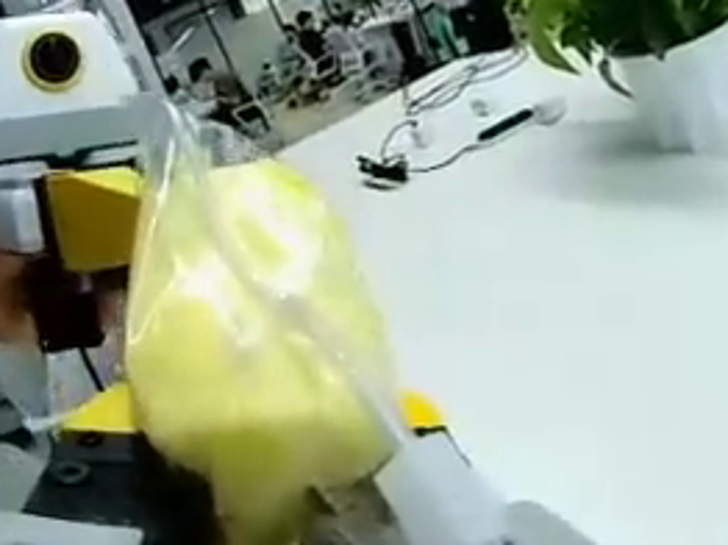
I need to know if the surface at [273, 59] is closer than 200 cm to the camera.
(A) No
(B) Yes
A
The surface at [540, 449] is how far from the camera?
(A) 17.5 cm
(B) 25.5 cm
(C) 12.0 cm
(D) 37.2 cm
D
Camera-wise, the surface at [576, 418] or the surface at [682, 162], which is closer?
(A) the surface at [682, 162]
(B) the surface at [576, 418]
B
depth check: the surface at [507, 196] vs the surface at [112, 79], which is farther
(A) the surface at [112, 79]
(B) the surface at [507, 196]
B
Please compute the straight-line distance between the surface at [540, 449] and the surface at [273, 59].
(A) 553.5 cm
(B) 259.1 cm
A
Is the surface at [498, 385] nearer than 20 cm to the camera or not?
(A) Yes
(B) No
B
